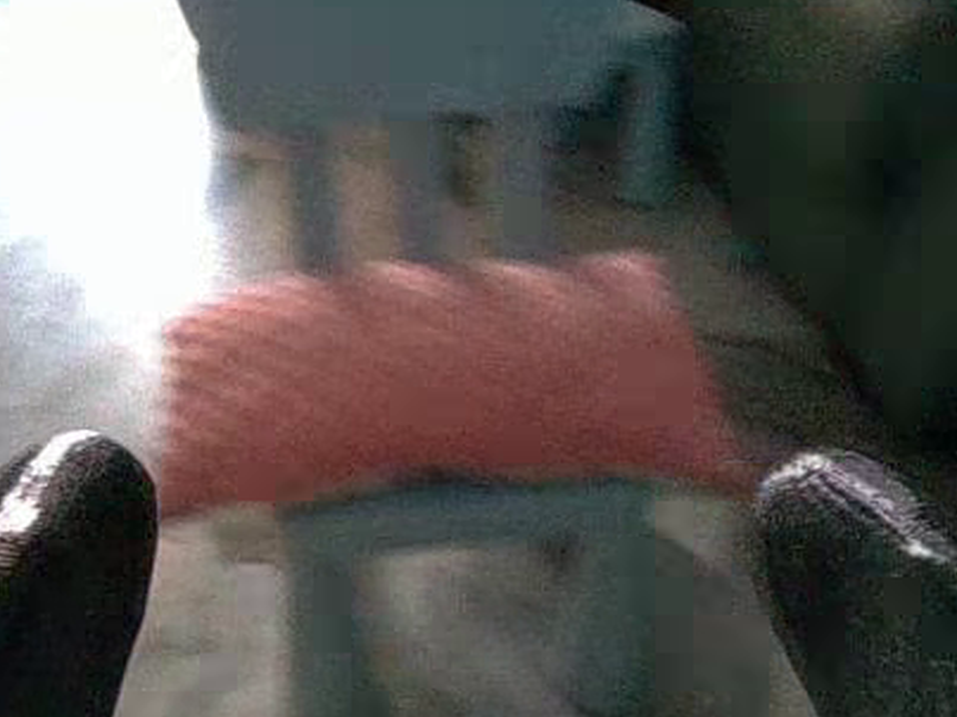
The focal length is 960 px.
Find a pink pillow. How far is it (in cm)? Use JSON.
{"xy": [312, 388], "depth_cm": 69.7}
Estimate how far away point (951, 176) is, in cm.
94.6
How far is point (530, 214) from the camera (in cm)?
87.1
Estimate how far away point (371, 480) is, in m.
0.686
